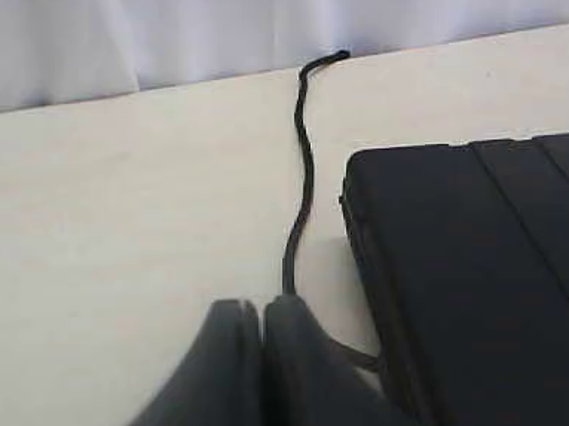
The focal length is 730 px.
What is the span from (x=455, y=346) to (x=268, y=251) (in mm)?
181

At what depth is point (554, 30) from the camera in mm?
746

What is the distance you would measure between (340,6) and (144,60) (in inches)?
7.43

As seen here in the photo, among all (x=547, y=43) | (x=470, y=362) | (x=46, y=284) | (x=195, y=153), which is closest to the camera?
(x=470, y=362)

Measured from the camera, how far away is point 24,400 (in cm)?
36.5

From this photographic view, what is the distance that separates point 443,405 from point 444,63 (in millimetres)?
476

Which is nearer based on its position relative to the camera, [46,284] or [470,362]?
[470,362]

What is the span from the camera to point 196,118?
2.043 ft

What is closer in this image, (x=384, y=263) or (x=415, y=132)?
(x=384, y=263)

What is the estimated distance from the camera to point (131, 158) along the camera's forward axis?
56.9 centimetres

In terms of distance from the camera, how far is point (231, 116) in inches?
24.50

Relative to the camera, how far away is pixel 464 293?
0.325 meters

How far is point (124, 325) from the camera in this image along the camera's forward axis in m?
0.409

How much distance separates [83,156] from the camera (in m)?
0.575

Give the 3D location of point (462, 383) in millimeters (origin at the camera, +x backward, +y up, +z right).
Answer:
(-284, -65, 67)

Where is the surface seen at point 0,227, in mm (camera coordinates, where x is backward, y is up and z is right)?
(-495, -10, -194)

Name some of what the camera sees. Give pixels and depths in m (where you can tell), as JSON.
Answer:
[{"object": "cord", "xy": [303, 150]}, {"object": "case", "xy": [556, 297], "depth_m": 0.322}]

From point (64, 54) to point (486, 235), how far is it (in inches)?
16.84
